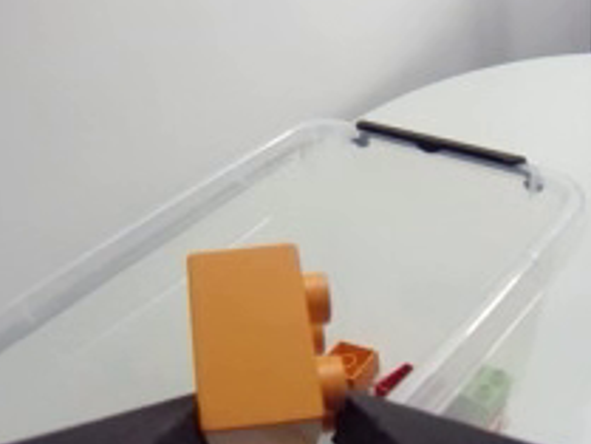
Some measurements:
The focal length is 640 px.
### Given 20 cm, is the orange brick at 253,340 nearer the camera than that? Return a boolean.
true

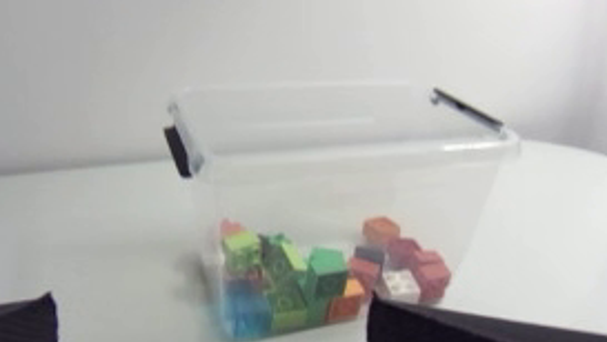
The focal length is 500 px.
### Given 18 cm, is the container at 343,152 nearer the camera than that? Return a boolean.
false

